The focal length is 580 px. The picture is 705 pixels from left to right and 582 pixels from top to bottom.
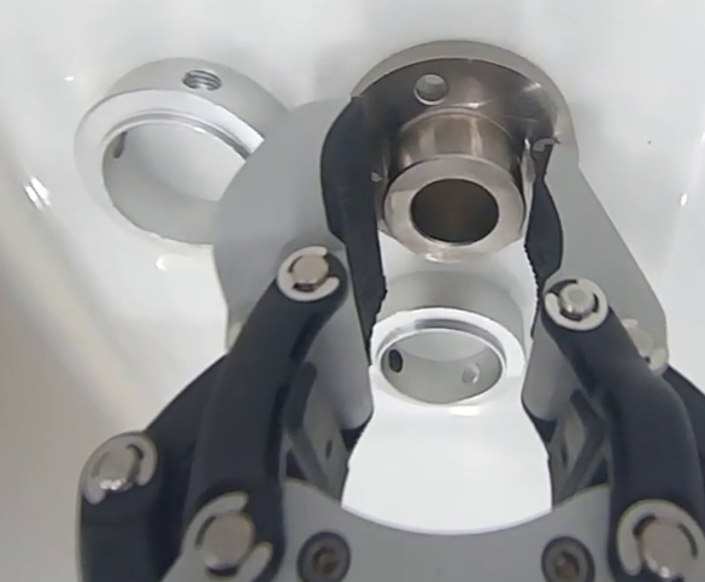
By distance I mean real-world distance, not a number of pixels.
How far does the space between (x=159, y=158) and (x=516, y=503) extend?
21.3 centimetres

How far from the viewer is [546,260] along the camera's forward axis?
0.332 feet

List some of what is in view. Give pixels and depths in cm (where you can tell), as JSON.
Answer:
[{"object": "aluminium collar ring", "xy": [169, 145]}, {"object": "flanged steel bushing", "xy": [454, 209], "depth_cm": 12.7}]

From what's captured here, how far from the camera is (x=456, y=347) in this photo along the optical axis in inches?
7.34

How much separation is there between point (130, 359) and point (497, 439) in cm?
13.6

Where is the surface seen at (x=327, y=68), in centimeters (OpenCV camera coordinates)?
(-0.6, -4.9, 12.3)

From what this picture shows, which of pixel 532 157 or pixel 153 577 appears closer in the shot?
pixel 153 577

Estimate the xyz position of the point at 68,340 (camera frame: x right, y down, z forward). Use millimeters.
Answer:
(-93, 15, 210)

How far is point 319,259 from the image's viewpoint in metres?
0.091

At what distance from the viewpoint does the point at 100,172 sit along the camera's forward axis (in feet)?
0.460

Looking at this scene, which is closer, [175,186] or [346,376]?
[346,376]

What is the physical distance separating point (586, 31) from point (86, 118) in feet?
0.363

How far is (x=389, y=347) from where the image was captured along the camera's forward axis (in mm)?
186

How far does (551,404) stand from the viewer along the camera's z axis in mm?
89

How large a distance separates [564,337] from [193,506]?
0.051 metres

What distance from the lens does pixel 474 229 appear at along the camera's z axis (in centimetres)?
12.9

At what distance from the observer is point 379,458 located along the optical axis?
250 millimetres

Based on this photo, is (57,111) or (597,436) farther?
(57,111)
